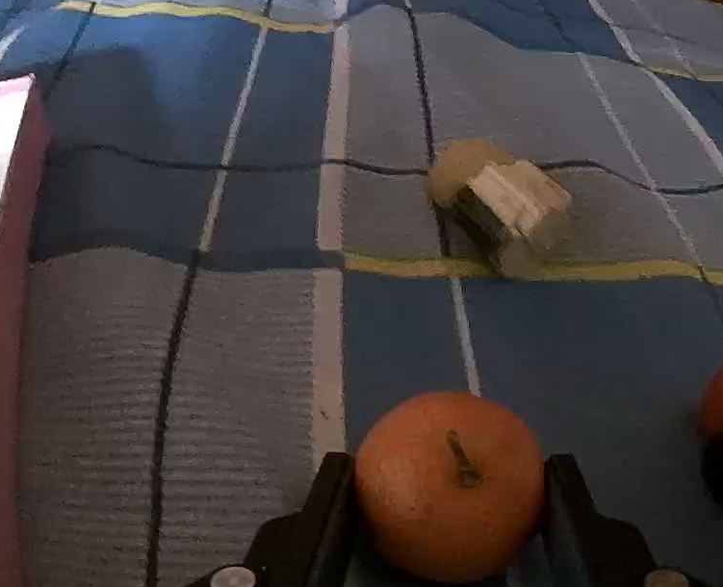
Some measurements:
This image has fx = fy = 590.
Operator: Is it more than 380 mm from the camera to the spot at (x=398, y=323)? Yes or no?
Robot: no
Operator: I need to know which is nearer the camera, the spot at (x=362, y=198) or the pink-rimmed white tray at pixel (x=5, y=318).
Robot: the pink-rimmed white tray at pixel (x=5, y=318)
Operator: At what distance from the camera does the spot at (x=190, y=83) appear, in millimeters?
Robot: ~238 mm
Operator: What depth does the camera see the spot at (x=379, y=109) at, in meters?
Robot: ~0.231 m
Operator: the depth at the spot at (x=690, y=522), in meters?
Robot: ~0.125 m
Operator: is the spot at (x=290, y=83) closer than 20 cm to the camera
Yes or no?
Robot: no
